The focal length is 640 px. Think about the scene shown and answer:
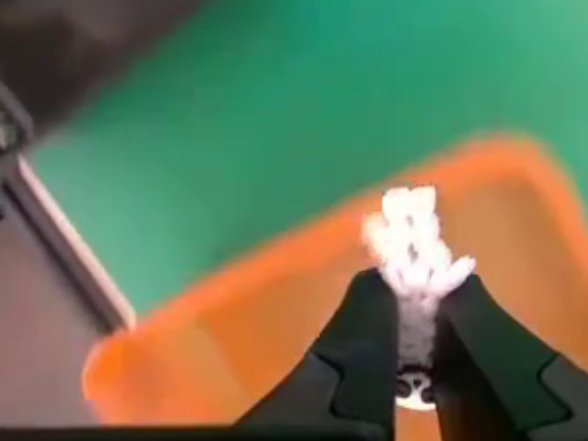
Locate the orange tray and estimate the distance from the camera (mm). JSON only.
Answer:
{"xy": [567, 277], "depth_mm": 246}

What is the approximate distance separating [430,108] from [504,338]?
175 millimetres

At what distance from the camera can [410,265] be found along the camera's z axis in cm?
10.0

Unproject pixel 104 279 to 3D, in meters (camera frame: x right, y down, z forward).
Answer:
(-0.086, 0.027, 0.303)

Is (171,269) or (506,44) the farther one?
(171,269)

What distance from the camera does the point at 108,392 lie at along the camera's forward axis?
25.2 cm

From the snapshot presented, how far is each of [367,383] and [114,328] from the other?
0.261 metres

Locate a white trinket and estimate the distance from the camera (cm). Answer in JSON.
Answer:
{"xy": [408, 236], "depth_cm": 10.2}

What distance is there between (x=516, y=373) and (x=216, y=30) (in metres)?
0.213

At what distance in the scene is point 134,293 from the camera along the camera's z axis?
301 mm

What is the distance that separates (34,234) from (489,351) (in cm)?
27.0

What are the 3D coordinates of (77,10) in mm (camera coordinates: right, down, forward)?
(-88, -86, 264)

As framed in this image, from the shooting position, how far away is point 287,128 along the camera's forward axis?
0.257m

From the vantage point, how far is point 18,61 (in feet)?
0.908

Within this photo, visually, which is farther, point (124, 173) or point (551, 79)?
point (124, 173)

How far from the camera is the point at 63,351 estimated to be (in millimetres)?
1429

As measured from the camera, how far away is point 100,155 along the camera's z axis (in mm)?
283

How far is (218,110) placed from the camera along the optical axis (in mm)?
263

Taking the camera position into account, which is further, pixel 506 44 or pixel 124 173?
pixel 124 173
